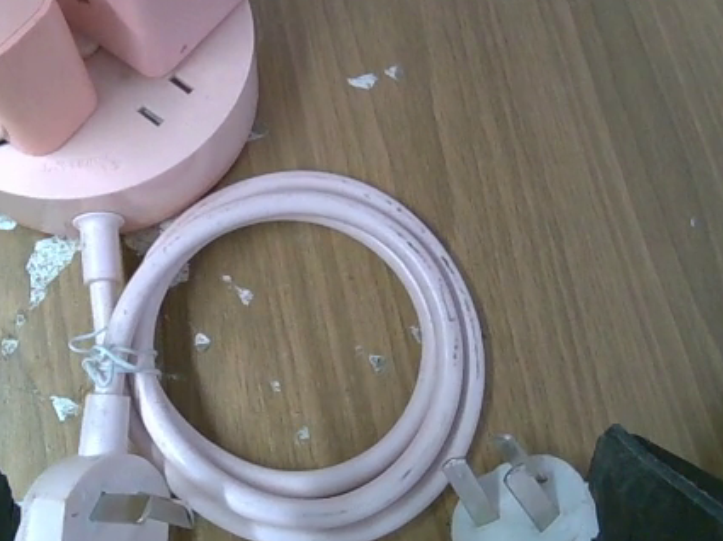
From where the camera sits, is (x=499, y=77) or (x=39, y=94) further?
(x=499, y=77)

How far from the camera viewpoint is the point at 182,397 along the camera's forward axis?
0.185 metres

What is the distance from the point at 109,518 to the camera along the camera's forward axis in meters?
0.146

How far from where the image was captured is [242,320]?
192 mm

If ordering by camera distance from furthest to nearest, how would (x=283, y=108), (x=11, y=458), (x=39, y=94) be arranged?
(x=283, y=108)
(x=11, y=458)
(x=39, y=94)

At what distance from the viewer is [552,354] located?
0.197 meters

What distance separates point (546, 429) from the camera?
0.628ft

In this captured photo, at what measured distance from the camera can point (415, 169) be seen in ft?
0.690

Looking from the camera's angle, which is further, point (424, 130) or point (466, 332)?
point (424, 130)

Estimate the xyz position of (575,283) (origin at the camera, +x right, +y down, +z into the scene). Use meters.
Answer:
(0.063, 0.004, 0.204)

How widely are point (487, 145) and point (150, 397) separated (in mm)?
127

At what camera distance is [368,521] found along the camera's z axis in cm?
17.0

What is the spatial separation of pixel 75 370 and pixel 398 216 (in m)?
0.103

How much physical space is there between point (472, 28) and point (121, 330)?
0.496 ft

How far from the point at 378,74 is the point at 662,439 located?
0.138 meters

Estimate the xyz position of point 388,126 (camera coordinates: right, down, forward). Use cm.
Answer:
(0.8, -4.6, 21.4)

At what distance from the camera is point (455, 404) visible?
7.04 inches

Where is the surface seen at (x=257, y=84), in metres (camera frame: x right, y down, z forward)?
(-0.032, -0.058, 0.204)

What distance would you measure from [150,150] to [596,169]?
13.7 centimetres

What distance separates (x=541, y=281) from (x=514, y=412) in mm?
40

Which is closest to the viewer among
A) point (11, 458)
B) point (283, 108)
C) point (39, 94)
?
point (39, 94)

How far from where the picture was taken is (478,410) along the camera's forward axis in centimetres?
18.4
